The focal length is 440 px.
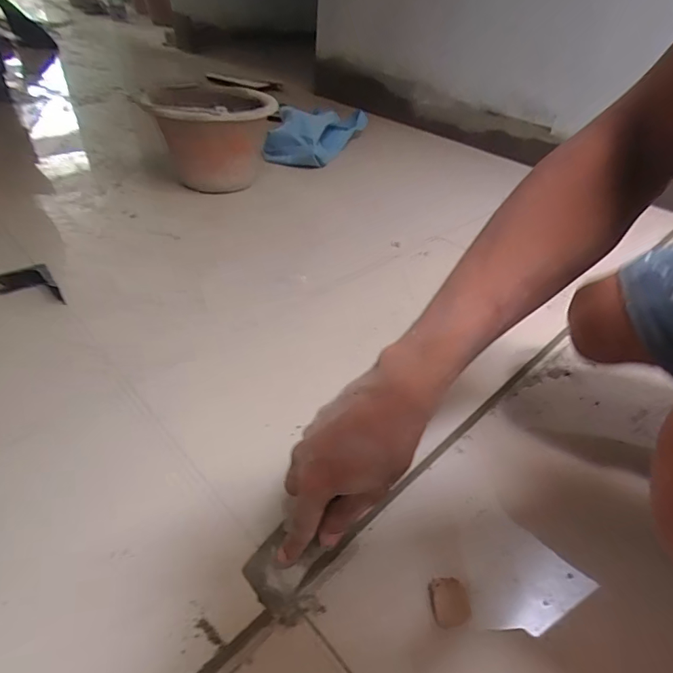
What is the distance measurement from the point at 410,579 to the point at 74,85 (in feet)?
6.698

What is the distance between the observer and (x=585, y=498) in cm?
44.7

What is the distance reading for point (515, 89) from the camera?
1177 millimetres

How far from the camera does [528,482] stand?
46.1 cm

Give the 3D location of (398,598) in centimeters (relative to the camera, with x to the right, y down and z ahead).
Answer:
(5.3, 22.3, 37.5)

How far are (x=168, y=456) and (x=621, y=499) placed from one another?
0.458 m

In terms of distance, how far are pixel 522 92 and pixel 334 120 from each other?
0.495 m

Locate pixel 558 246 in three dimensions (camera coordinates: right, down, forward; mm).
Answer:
(153, -62, 303)

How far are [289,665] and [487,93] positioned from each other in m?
1.351

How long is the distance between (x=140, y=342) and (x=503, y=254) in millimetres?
455

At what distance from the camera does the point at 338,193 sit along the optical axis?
39.72 inches

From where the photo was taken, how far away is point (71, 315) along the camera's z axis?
60.7 centimetres

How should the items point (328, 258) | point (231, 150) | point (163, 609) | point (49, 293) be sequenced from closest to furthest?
point (163, 609) → point (49, 293) → point (328, 258) → point (231, 150)

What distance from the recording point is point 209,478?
1.399 feet

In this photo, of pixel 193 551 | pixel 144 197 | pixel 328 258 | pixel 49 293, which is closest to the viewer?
pixel 193 551

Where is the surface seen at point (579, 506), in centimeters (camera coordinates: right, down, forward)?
(24.4, 17.1, 44.1)

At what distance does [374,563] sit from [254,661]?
122 mm

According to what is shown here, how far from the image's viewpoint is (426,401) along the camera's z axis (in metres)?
0.295

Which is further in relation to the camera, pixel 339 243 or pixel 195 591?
pixel 339 243

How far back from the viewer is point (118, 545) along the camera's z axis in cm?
37.2

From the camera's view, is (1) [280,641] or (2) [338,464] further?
(1) [280,641]

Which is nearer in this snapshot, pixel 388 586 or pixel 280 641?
pixel 280 641

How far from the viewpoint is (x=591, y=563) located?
39.9 cm
